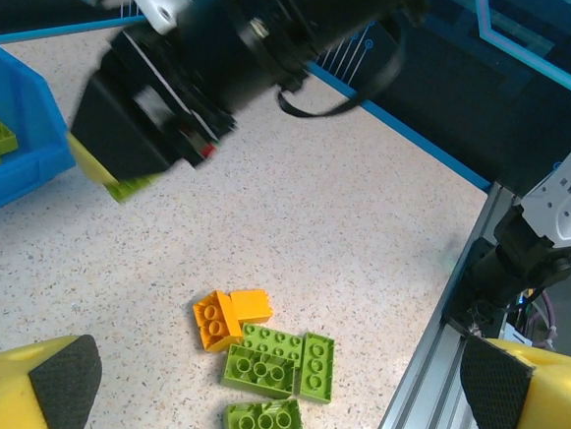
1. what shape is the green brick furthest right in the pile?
Long rectangular block
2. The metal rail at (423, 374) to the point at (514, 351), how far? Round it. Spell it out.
thirty-nine centimetres
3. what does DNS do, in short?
Maps domain names to IP addresses
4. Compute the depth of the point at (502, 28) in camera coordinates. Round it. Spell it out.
sixty-five centimetres
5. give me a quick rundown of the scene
A speckled, light-coloured table has a small cluster of orange and green toy bricks near the bottom centre, with part of a blue bin at the left edge. A dark robot arm reaches in from the top, blurred. Yellow and black gripper fingers show at the two lower corners.
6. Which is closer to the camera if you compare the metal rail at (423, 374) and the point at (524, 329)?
the metal rail at (423, 374)
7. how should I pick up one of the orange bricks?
Grip it across two opposite flat sides and lift straight up, without bumping the bricks beside it.
